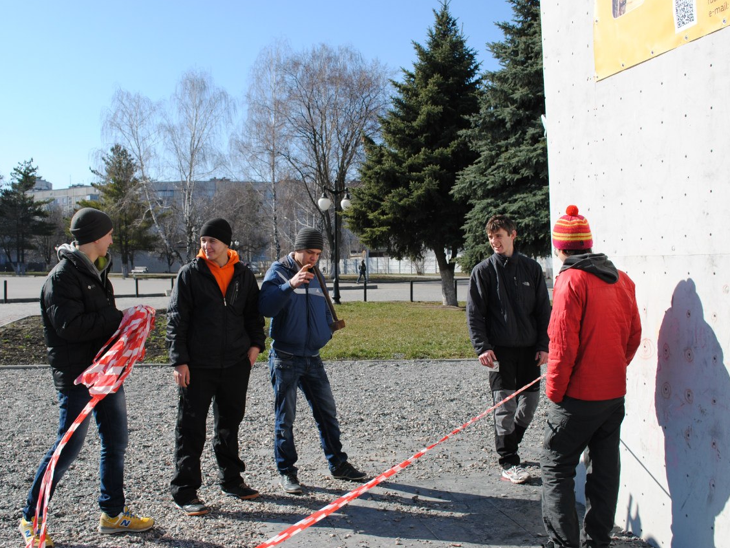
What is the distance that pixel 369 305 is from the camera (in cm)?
2070

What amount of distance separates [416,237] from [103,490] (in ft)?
62.3

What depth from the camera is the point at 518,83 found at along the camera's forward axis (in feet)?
56.7

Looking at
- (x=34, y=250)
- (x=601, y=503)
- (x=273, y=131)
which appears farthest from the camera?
(x=34, y=250)

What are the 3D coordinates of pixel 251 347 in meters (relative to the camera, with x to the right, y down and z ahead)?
(-0.79, 0.51, 4.31)

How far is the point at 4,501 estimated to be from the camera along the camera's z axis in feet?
13.4

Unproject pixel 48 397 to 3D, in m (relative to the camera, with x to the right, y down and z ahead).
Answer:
(-3.72, 1.45, 7.24)

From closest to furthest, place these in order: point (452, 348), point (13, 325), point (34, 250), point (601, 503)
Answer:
point (601, 503), point (452, 348), point (13, 325), point (34, 250)

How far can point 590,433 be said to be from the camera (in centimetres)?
320

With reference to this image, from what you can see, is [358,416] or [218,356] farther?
[358,416]

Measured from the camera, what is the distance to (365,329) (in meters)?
13.7

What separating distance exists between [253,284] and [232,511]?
4.88 feet

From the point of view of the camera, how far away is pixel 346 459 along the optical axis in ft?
15.3

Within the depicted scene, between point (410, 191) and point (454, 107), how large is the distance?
3.44 metres

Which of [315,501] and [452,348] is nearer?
[315,501]

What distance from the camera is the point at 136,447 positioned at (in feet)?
17.4

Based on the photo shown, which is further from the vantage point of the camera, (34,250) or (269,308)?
(34,250)

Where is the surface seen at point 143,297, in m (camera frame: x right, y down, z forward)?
(-8.96, 0.94, 25.02)

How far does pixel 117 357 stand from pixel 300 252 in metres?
1.49

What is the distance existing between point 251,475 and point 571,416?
101 inches

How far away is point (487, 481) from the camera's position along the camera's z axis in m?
4.53

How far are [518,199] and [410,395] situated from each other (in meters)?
11.3

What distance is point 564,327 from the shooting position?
308cm
